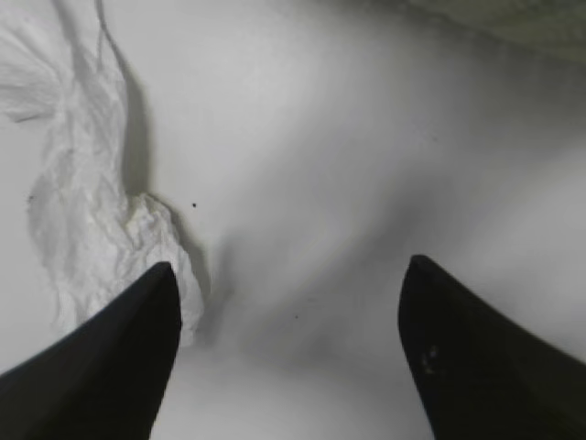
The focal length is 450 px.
From this vantage point, how far off is the point at [137, 134] in centimeters? A rough figure will do.
=> 15 cm
Need depth of the point at [435, 412] from the camera. I need it in centimeters. A rough figure will do.
=> 10 cm
Tell me the distance from the camera to the point at [426, 270]. I need it in centimeters. A rough figure will do.
=> 11 cm
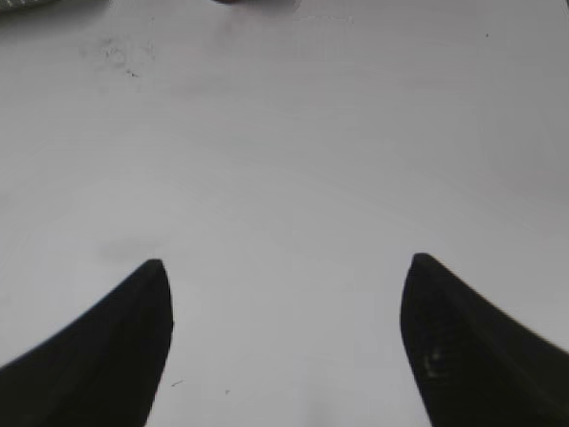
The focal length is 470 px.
From this vantage point, how far off is the point at [72, 422] in centimeters? A rough figure will do.
=> 7 cm
Need depth of the point at [65, 189] from the camera. I need it in centimeters. A rough figure will do.
=> 34 cm
Tell me the distance from the camera to the point at [541, 101]. I need it in centimeters. A rough figure will do.
=> 40 cm
